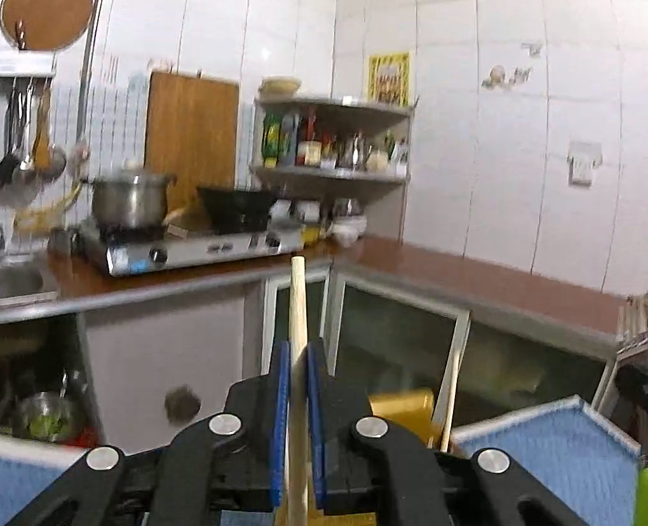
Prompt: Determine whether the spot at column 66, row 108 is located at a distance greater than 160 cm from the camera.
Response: no

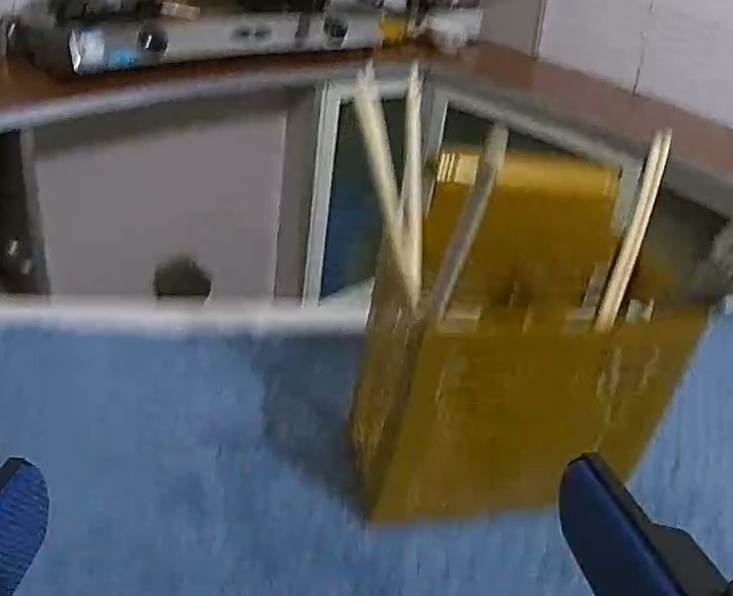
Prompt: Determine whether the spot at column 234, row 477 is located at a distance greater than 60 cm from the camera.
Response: no

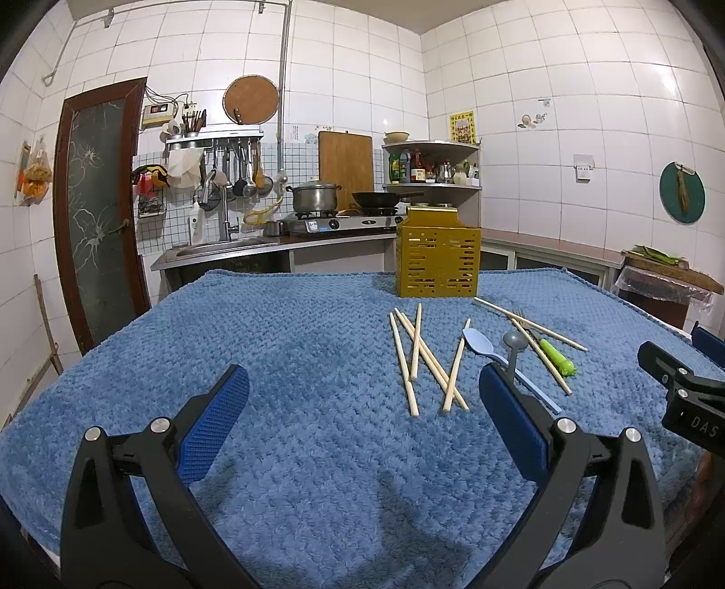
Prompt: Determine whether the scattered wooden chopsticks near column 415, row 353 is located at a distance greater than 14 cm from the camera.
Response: yes

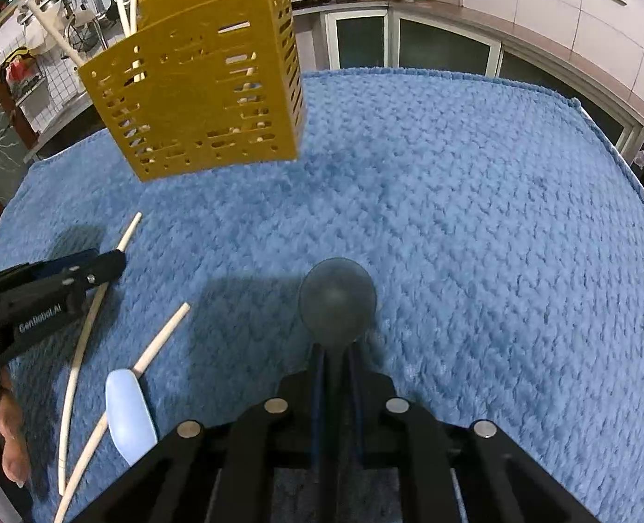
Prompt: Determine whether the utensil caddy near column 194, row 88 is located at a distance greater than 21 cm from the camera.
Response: no

